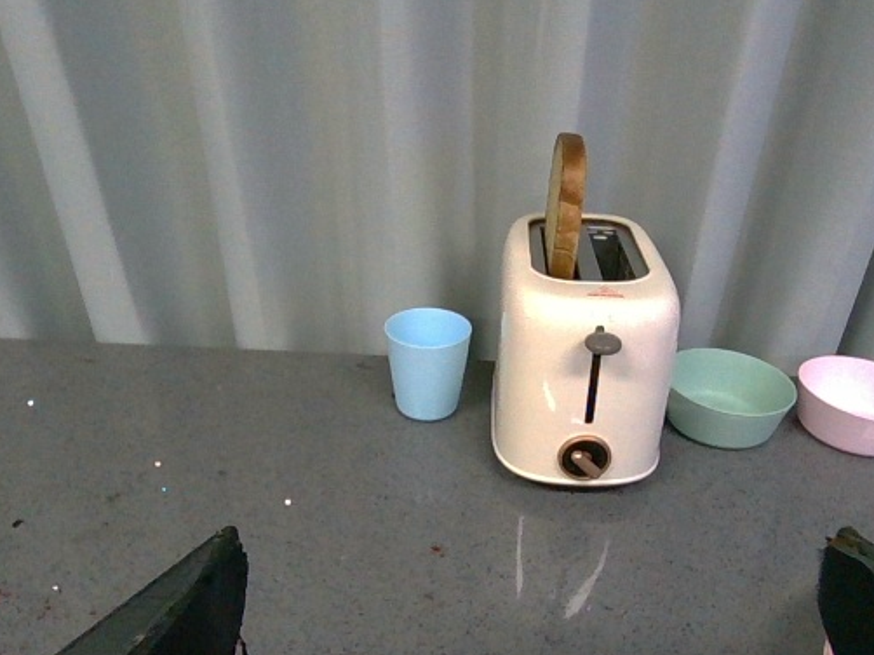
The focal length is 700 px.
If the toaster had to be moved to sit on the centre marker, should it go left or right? Left.
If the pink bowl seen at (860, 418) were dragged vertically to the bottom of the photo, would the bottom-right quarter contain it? Yes.
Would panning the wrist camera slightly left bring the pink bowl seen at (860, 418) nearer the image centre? No.
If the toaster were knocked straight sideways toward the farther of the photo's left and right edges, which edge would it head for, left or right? Left.
